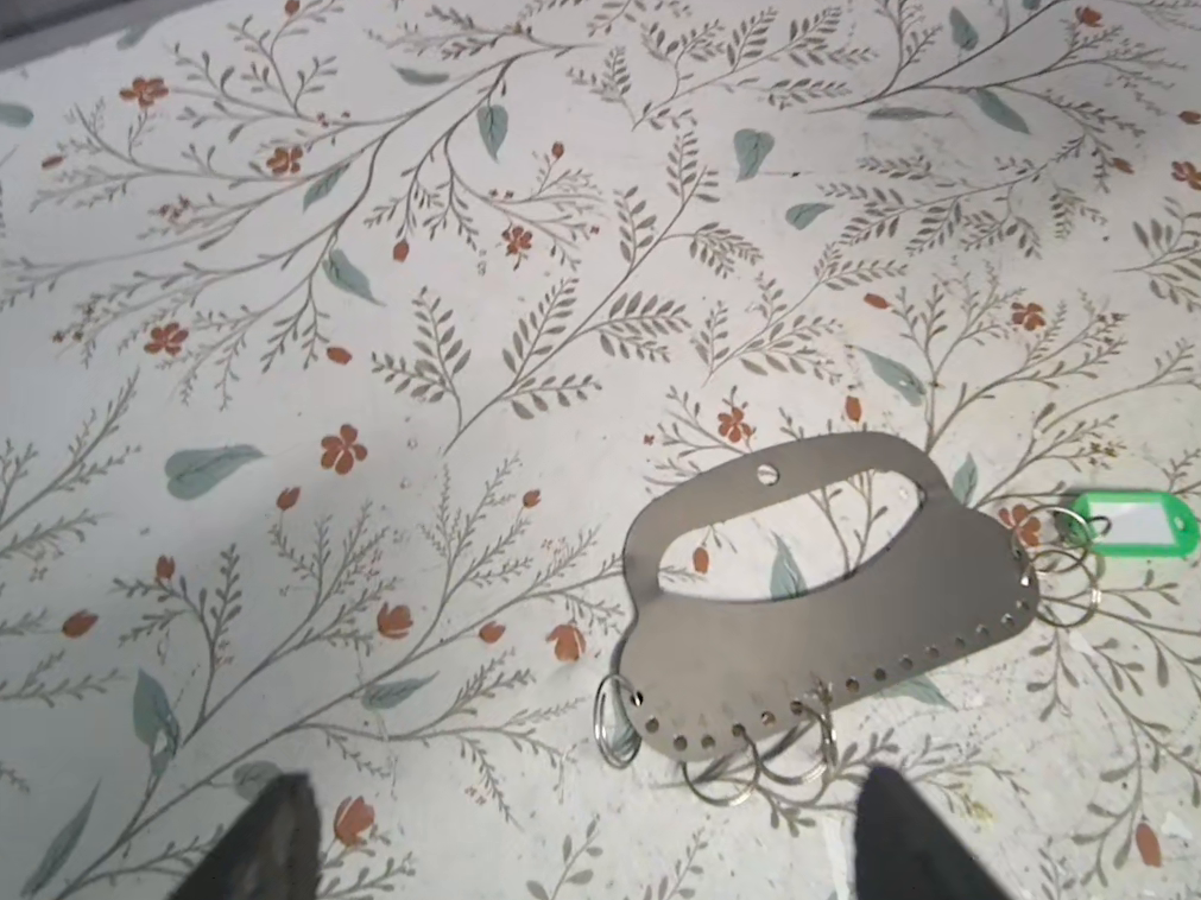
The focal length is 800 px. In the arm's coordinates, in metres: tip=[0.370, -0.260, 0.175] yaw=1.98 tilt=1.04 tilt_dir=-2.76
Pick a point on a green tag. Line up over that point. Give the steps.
Green tag: pixel (1145, 527)
Going straight down, the gripper lands at: (547, 876)
Error right in the picture ≈ 0.214 m
Error up in the picture ≈ 0.099 m
Picture right, in the arm's axes = (cos(yaw), sin(yaw)) = (cos(1.98), sin(1.98)) = (-0.398, 0.917)
Picture up, in the arm's axes = (-sin(yaw), cos(yaw)) = (-0.917, -0.398)
Move = error right · picture right + error up · picture up = 0.214 · (-0.398, 0.917) + 0.099 · (-0.917, -0.398) = (-0.176, 0.157) m
Goal = tip + move = (0.370, -0.260) + (-0.176, 0.157) = (0.194, -0.103) m
Length of the move = √((-0.176)² + 0.157²) = 0.236 m
Lined up before moving (within 0.02 m)? 0.236 ≥ 0.02, so no
